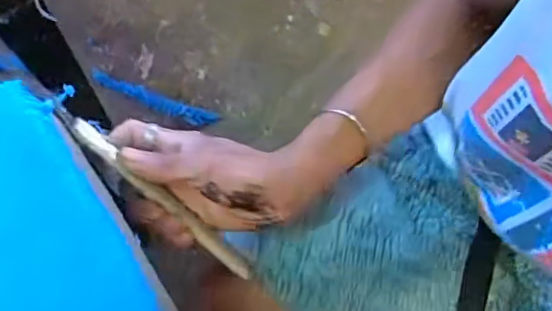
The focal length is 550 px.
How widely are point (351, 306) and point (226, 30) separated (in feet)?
1.658

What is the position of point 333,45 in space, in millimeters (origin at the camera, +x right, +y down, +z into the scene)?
(89, -169, 849)

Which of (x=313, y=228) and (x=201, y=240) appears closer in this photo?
(x=201, y=240)

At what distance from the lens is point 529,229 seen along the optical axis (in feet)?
1.298

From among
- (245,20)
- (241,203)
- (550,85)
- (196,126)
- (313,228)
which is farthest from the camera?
(245,20)

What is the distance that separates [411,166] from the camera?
1.631ft

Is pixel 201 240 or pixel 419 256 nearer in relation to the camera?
pixel 201 240

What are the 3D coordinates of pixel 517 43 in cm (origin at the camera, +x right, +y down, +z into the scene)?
(12.4, -5.8, 28.8)

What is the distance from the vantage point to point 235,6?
85.9cm

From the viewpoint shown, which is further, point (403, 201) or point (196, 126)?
point (196, 126)

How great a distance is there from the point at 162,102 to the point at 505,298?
20.34 inches

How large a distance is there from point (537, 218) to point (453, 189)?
117mm

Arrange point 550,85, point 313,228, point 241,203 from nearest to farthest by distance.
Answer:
1. point 550,85
2. point 241,203
3. point 313,228

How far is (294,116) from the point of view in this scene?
0.800 meters

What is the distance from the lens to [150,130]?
37.2 cm

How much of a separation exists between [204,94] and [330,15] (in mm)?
237

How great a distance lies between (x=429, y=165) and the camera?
500 mm

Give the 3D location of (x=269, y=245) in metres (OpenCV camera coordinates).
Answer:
(-0.006, 0.077, 0.472)

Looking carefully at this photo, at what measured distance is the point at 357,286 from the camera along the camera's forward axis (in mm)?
488

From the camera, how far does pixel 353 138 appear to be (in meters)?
0.390

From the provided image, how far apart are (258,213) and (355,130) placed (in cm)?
9.0

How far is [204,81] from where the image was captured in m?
0.819

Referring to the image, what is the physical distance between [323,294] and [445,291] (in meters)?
0.119
